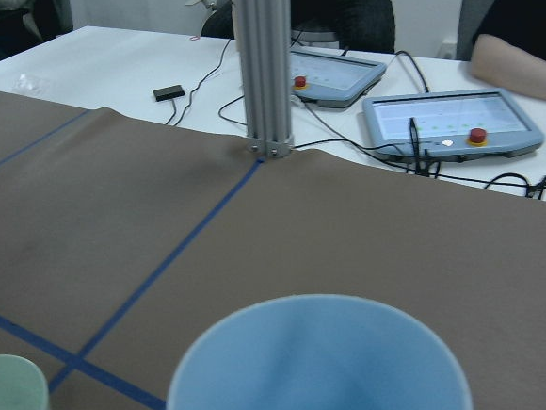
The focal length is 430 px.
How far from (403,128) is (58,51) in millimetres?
1191

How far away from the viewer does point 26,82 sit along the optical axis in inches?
48.72

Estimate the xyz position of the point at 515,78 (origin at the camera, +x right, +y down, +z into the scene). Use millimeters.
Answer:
(518, -270, 922)

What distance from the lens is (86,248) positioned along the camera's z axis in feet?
1.736

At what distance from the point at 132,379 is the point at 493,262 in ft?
1.243

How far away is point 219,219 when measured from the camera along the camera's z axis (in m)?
0.553

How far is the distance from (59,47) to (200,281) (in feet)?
4.382

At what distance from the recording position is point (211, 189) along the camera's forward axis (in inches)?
23.77

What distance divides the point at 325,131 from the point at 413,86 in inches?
11.24

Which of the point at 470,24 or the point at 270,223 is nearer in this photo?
the point at 270,223

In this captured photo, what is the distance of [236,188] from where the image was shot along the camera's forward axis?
1.969 ft

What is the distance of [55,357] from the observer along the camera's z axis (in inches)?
16.13

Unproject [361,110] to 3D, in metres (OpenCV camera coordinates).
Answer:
(0.188, -0.201, 0.927)

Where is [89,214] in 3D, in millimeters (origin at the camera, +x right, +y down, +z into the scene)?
(-244, 13, 581)

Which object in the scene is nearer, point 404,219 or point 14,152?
point 404,219

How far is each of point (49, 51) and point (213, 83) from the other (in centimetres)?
70.1

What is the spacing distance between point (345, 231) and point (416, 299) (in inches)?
4.74

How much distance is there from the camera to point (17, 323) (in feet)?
1.464

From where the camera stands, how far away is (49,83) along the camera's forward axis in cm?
121.7

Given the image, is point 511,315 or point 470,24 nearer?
point 511,315

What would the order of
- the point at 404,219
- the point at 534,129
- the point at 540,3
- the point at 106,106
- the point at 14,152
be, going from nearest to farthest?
the point at 404,219
the point at 14,152
the point at 534,129
the point at 540,3
the point at 106,106

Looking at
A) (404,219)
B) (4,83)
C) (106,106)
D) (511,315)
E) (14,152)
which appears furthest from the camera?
(4,83)

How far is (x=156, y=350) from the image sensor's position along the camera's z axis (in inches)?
16.09
